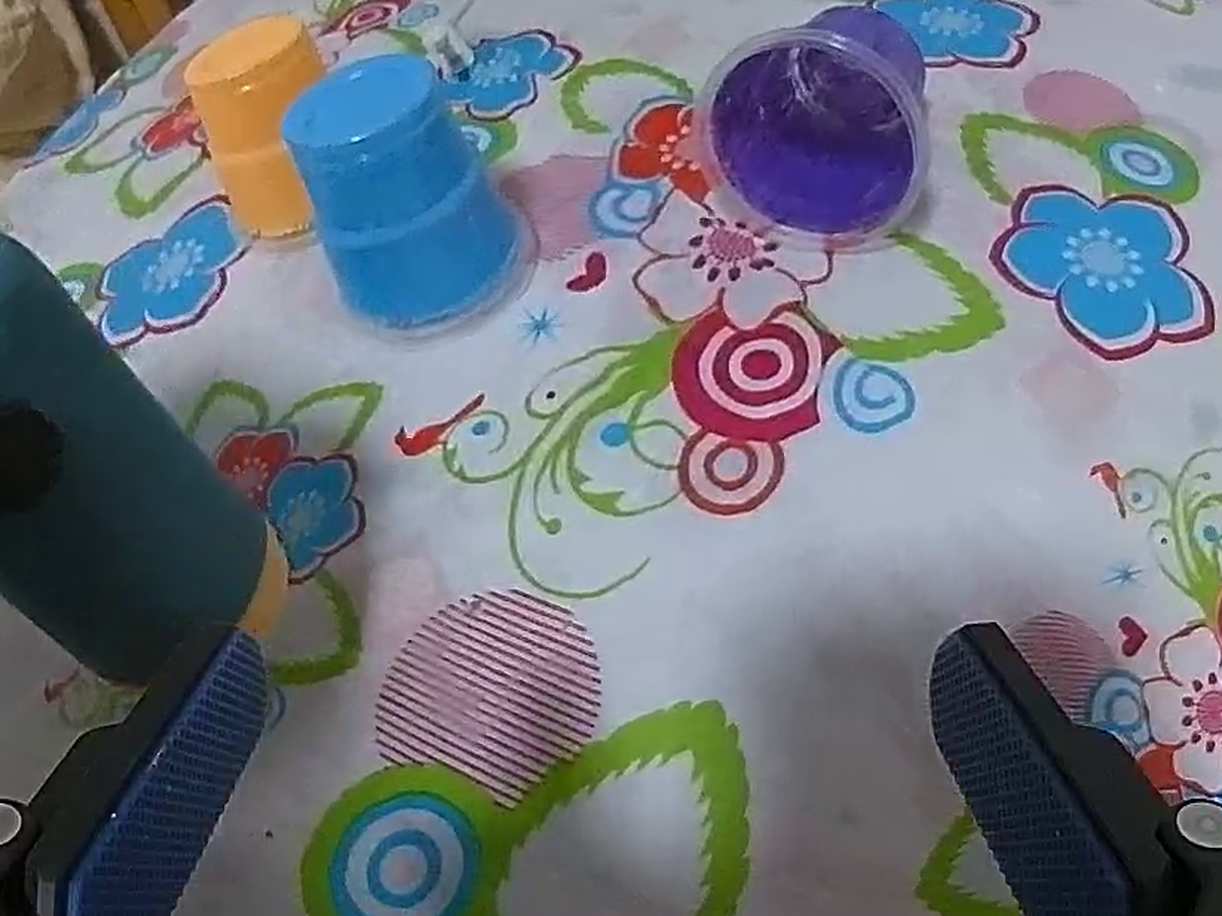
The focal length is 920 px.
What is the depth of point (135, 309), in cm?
35.7
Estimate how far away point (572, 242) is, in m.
0.327
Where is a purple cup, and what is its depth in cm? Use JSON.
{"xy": [818, 144], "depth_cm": 31.5}
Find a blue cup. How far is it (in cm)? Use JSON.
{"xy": [395, 207], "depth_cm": 27.3}
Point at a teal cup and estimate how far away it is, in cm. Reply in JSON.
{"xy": [69, 471], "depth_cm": 14.6}
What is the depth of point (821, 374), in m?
0.266
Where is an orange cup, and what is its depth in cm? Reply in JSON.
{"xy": [256, 110], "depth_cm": 31.6}
